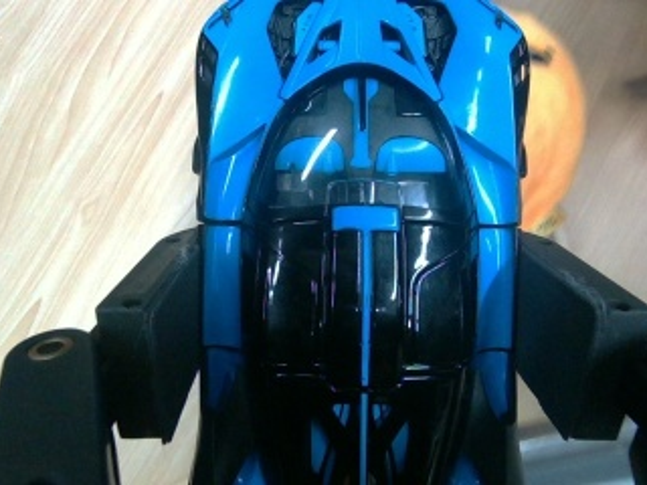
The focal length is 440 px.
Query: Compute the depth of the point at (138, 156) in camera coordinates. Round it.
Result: Roughly 32 centimeters
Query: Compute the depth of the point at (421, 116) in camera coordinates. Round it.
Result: Roughly 9 centimeters
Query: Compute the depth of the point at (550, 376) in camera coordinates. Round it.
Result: Roughly 8 centimeters
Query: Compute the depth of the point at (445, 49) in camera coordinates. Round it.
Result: Roughly 9 centimeters
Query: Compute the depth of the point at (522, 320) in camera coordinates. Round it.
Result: Roughly 9 centimeters
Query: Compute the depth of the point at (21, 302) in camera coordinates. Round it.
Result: Roughly 32 centimeters
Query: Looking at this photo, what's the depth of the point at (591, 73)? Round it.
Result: Roughly 29 centimeters
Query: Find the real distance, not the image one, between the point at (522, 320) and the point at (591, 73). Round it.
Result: Roughly 27 centimeters
